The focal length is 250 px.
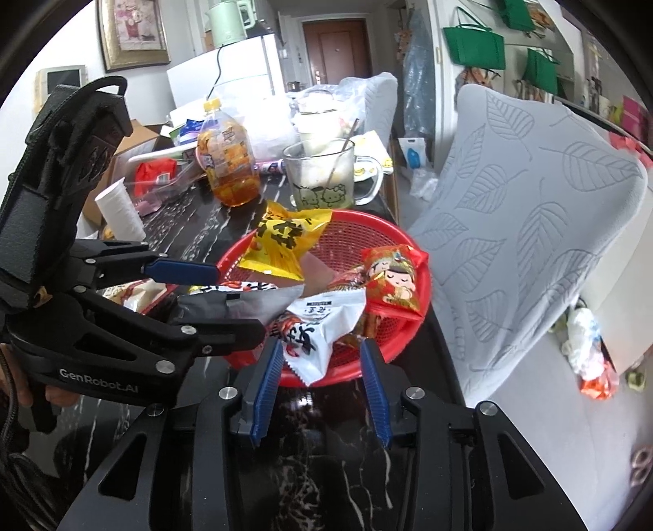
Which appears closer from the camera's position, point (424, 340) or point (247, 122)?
point (424, 340)

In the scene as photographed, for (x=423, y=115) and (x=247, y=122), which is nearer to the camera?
(x=247, y=122)

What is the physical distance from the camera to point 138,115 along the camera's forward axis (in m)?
0.648

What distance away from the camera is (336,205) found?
28.5cm

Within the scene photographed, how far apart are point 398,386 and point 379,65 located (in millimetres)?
3783

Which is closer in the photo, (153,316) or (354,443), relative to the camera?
(354,443)

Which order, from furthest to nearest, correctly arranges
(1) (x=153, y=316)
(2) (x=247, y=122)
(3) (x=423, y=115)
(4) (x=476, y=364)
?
(3) (x=423, y=115), (2) (x=247, y=122), (4) (x=476, y=364), (1) (x=153, y=316)

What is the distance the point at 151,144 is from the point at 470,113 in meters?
0.828

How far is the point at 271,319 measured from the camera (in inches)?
6.05

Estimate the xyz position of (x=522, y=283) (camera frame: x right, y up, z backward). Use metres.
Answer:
(0.308, -0.006, -0.294)

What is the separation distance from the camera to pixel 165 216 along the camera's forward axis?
1.529 ft

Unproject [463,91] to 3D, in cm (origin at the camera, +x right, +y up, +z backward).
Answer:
(30.4, 40.1, -35.9)

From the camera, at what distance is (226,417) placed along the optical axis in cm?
6.5

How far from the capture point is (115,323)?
0.260ft

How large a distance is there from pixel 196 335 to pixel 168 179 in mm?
564

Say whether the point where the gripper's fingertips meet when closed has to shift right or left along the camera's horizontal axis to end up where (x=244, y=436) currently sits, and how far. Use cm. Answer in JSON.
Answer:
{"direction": "left", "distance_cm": 2.4}

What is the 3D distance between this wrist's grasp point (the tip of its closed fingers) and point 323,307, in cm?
3.2

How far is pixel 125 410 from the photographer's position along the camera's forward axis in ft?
0.567

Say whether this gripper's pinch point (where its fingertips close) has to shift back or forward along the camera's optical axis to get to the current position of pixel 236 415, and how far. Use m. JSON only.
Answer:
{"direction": "back", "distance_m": 0.061}

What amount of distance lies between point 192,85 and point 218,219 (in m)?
0.891

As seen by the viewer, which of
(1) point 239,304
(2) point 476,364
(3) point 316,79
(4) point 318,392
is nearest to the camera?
(1) point 239,304

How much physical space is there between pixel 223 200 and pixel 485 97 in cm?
56.7

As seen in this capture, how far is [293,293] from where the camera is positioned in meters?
0.158

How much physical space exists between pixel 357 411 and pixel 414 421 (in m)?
0.113

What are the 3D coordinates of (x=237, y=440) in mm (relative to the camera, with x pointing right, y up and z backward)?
(-25, -48, -61)

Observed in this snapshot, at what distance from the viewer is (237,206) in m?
0.424

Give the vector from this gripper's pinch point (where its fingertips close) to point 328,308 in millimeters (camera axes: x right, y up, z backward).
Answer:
(3, 19, -23)
